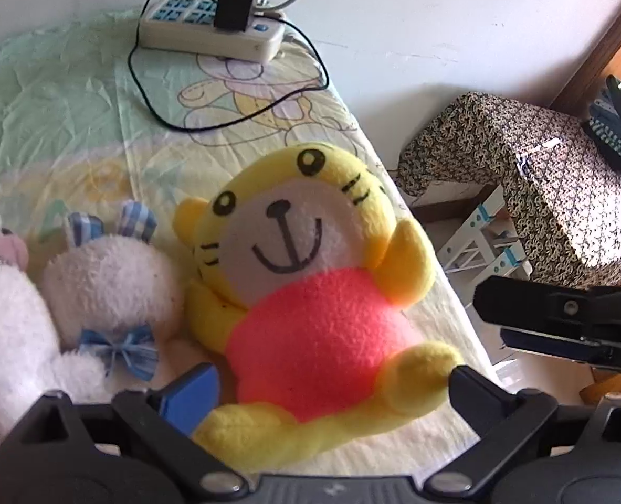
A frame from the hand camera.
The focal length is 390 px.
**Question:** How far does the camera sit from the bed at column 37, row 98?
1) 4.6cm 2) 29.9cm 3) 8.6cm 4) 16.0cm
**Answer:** 2

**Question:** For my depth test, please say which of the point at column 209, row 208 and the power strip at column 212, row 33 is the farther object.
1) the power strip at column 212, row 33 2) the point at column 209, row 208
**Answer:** 1

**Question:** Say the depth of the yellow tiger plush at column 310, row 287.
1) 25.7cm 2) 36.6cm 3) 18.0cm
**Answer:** 3

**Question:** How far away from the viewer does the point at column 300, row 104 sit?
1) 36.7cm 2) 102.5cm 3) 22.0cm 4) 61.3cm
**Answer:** 1

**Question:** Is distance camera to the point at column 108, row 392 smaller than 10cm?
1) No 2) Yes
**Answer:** 1

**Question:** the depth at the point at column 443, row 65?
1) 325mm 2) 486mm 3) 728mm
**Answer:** 3

